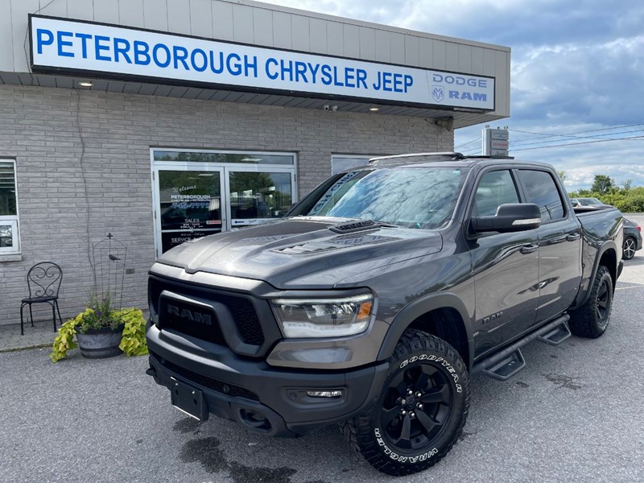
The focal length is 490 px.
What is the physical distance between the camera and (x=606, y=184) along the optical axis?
206 ft

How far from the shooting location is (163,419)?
3730 millimetres

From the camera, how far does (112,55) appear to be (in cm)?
622

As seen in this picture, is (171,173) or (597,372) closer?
(597,372)

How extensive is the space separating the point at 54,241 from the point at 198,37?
11.6 ft

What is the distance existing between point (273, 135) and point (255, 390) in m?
6.53

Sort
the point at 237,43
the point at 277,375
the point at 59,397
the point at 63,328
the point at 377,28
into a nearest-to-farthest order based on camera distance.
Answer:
the point at 277,375 < the point at 59,397 < the point at 63,328 < the point at 237,43 < the point at 377,28

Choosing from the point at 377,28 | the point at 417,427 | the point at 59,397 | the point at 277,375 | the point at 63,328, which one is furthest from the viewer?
the point at 377,28

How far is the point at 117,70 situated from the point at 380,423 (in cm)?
563

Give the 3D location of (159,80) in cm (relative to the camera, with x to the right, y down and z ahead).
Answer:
(-217, -216, 653)

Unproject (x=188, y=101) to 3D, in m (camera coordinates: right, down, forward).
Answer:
(-2.12, -2.22, 7.76)

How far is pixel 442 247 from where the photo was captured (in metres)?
3.09

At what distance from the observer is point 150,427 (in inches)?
141

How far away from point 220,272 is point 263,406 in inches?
29.7

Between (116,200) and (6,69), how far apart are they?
2.16 meters

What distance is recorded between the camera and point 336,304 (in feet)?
8.21

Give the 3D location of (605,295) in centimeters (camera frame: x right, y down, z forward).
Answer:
(330, 63, 567)

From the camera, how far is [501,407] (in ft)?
12.4

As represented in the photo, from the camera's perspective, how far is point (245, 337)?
2572 millimetres

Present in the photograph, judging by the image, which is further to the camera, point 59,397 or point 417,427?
point 59,397

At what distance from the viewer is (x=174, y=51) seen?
6562 millimetres

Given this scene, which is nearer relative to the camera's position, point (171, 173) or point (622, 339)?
point (622, 339)

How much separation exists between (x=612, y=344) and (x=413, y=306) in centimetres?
382
